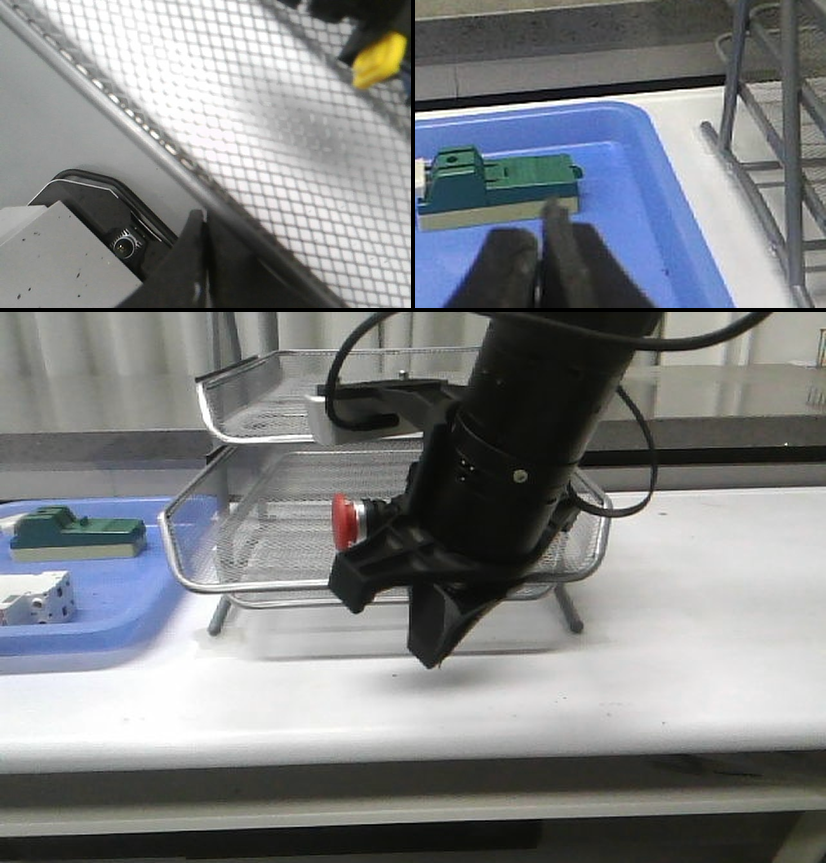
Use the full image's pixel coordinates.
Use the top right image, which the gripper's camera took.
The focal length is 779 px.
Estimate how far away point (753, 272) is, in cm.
52.0
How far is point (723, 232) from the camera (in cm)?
56.0
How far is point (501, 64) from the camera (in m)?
0.750
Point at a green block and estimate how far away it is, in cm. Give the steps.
Pixel: (495, 187)
Edges: (424, 192), (580, 173)
Apparent size = √((580 − 424)² + (192 − 173)²) = 157 px
Real size ≈ 12.0 cm
Depth = focal length × real size ÷ apparent size = 779 × 12.0 ÷ 157 = 59.5 cm
